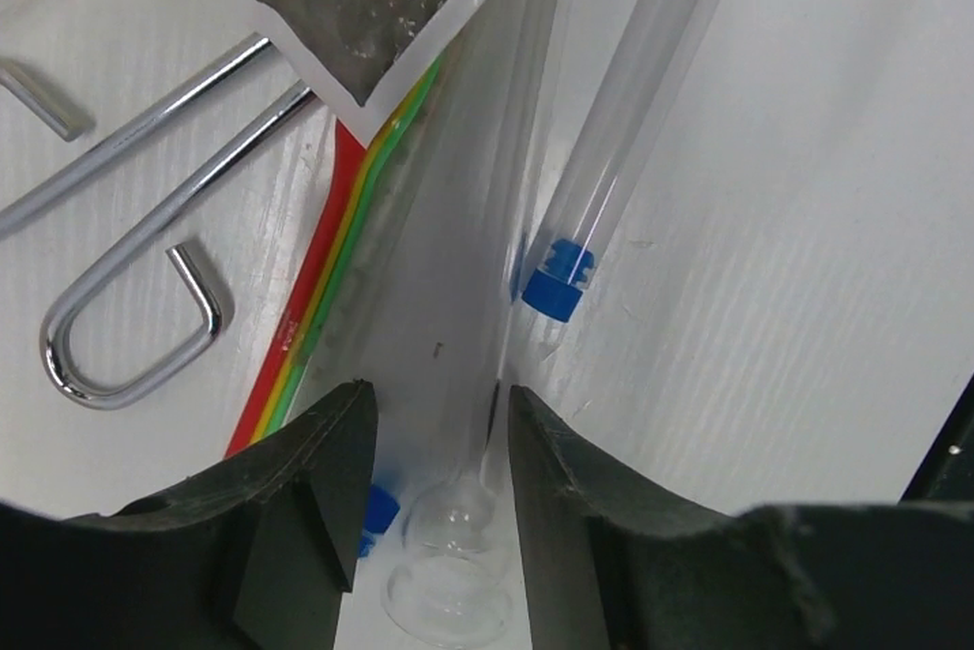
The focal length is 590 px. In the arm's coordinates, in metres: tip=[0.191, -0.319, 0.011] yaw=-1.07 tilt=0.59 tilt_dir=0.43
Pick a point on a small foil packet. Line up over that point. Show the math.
Small foil packet: at (378, 37)
Going straight down, the gripper lands at: (438, 391)
Error right in the picture ~ -0.011 m
Error up in the picture ~ 0.079 m
Picture right, in the arm's axes = (cos(yaw), sin(yaw)) = (cos(-1.07), sin(-1.07)) = (0.480, -0.877)
Picture up, in the arm's axes = (-sin(yaw), cos(yaw)) = (0.877, 0.480)
Move = error right * picture right + error up * picture up = -0.011 * (0.480, -0.877) + 0.079 * (0.877, 0.480) = (0.064, 0.048) m
Target = tip + move = (0.191, -0.319) + (0.064, 0.048) = (0.255, -0.271) m
Length of the move = sqrt(0.064**2 + 0.048**2) = 0.080 m
Lined up before moving (within 0.02 m)? 0.080 >= 0.02, so no
